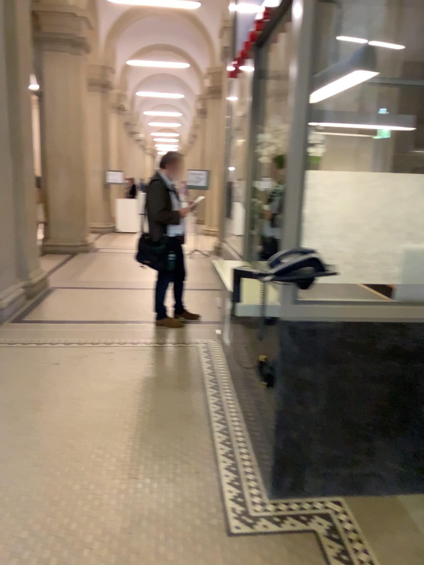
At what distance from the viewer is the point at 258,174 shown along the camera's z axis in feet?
12.0

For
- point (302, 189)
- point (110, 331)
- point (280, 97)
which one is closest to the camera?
point (302, 189)

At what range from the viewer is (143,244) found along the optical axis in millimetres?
4836

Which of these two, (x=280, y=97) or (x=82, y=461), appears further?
(x=280, y=97)

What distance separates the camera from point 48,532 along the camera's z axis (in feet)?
6.69

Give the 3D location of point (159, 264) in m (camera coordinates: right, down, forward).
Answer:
(-0.56, -0.17, 4.83)

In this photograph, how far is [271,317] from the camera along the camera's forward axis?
83.9 inches

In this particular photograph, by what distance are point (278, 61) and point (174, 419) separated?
2379 millimetres

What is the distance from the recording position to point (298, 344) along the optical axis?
2.16m

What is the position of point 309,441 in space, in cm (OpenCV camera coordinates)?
(47, 78, 227)

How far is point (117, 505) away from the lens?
2217 mm

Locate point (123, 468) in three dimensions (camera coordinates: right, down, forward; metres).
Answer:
(-0.48, 1.01, 2.51)

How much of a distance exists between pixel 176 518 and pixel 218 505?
0.21 meters

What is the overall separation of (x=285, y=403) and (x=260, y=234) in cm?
176

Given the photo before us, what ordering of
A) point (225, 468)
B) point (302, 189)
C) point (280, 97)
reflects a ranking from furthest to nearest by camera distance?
point (280, 97) > point (225, 468) > point (302, 189)

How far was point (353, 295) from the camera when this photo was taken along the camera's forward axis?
2.17m

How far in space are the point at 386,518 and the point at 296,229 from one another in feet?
4.67

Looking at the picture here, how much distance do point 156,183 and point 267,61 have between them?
1974 mm

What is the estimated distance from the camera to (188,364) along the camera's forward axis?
402cm

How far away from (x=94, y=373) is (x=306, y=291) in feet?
7.20

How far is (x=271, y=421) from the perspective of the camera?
2334 mm

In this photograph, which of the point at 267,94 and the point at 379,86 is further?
the point at 379,86

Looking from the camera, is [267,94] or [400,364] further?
[267,94]
